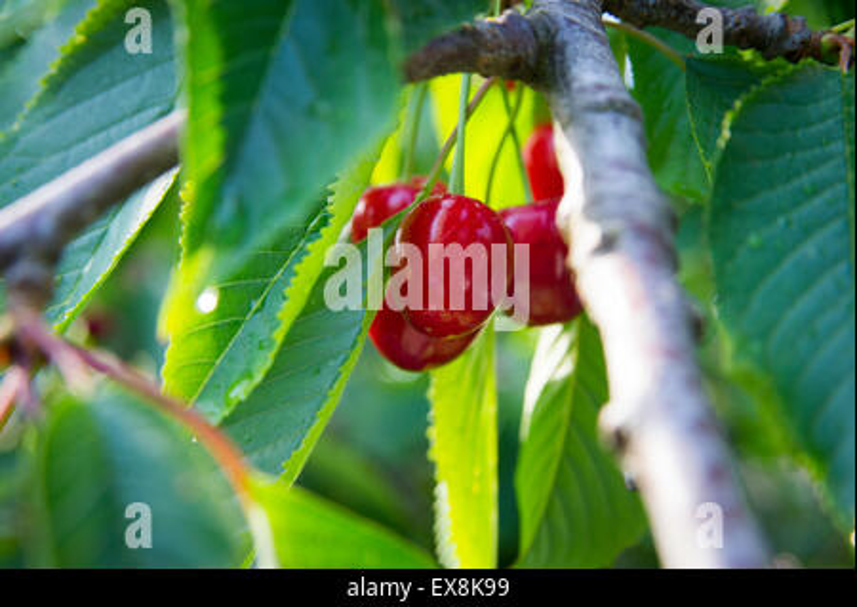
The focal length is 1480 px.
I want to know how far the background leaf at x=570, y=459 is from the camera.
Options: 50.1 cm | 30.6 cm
30.6 cm
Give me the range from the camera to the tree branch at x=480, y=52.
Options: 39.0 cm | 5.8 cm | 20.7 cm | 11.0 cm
20.7 cm
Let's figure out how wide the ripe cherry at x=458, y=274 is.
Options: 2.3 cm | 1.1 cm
2.3 cm
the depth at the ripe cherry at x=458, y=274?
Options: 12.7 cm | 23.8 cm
23.8 cm
